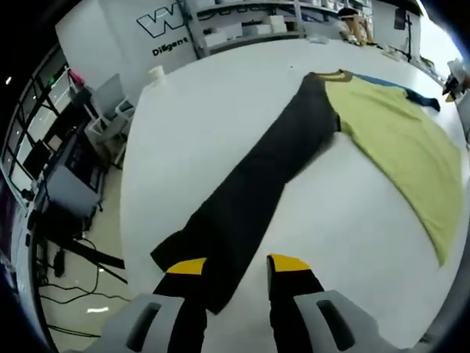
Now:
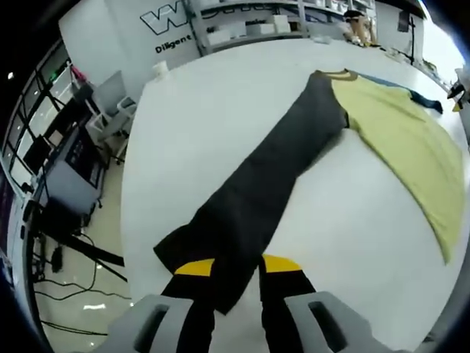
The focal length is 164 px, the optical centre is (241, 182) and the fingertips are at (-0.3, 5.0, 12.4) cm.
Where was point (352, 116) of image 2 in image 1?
[345, 120]
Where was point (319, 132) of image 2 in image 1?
[310, 136]
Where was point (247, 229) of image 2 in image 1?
[237, 233]
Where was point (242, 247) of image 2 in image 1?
[232, 250]
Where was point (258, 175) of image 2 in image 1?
[247, 182]
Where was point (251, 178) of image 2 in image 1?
[241, 185]
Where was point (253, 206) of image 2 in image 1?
[242, 211]
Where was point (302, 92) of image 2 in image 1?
[295, 96]
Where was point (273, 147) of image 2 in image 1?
[264, 153]
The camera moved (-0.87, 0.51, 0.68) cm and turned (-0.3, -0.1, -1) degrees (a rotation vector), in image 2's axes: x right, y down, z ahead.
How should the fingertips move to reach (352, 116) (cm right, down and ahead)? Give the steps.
In image 1: (345, 120)
Lens distortion: too large to triangulate
Estimated depth: about 19.3 cm
Right of the camera: about 17.1 cm
Down from the camera: about -10.1 cm
Offset = (right, down, depth) - fingertips = (17.1, -10.1, 19.3) - (-0.3, 5.0, 12.4) = (17.4, -15.1, 6.9) cm
Would the fingertips close on that exact spot? no
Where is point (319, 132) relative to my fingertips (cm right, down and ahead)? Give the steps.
In image 1: (310, 136)
Lens distortion: too large to triangulate
Estimated depth: about 18.3 cm
Right of the camera: about 9.8 cm
Down from the camera: about -6.3 cm
Offset = (right, down, depth) - fingertips = (9.8, -6.3, 18.3) - (-0.3, 5.0, 12.4) = (10.1, -11.3, 5.9) cm
Would the fingertips close on that exact spot? no
